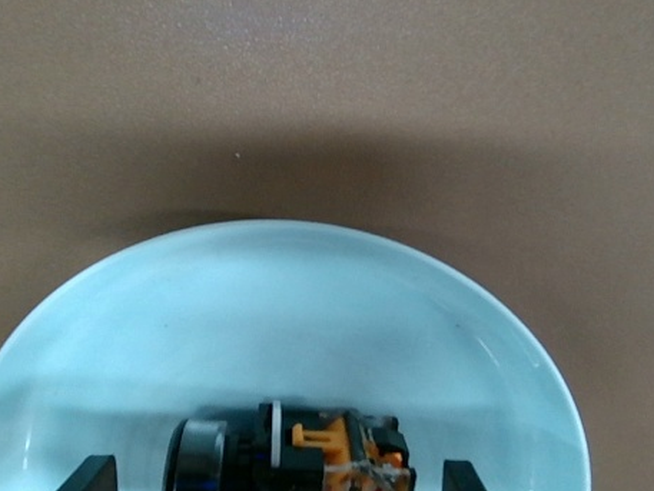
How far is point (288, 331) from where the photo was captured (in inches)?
6.38

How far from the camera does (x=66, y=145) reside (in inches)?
5.93

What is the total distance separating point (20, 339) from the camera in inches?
5.68

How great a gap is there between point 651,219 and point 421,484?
0.351 feet

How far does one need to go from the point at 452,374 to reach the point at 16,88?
146 millimetres

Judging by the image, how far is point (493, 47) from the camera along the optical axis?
14.7 cm

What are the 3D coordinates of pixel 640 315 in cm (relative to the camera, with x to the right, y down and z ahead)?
(9.4, 2.1, 16.6)

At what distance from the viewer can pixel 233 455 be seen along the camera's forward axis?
0.150 m

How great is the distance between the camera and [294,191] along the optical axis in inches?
6.11

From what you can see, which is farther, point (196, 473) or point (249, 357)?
point (249, 357)

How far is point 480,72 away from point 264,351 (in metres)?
0.099

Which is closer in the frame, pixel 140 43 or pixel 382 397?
pixel 140 43

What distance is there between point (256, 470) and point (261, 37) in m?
0.113

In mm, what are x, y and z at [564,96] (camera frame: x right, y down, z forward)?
(64, -40, 150)

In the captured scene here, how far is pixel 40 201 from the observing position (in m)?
0.154

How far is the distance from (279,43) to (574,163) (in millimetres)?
87

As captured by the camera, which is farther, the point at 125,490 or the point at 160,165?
the point at 125,490

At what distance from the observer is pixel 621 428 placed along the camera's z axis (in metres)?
0.175

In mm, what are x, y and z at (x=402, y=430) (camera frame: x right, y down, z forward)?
(24, 58, 172)

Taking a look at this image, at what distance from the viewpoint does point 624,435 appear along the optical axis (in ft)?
0.577

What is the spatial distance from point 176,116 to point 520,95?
0.302 feet
